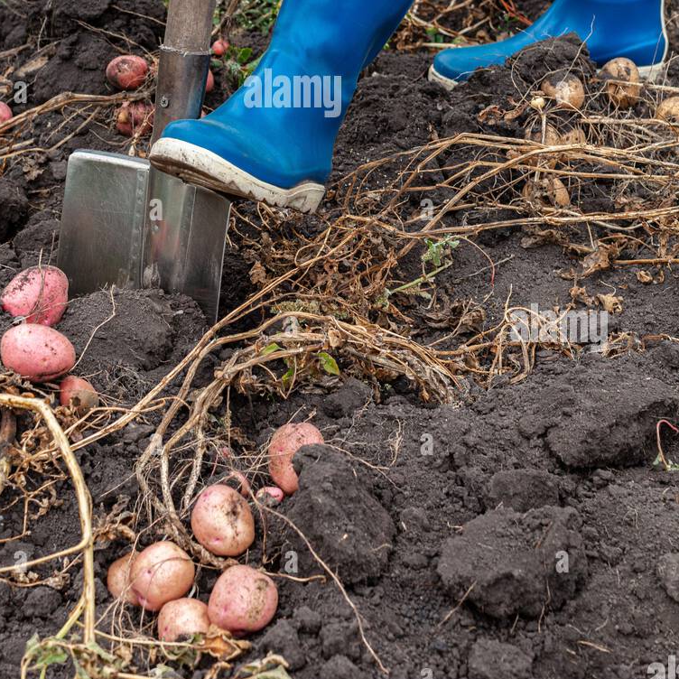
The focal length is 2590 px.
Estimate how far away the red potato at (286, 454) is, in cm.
218.4
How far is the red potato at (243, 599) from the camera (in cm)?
206.6
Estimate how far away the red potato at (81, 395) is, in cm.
221.2
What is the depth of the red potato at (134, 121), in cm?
263.6
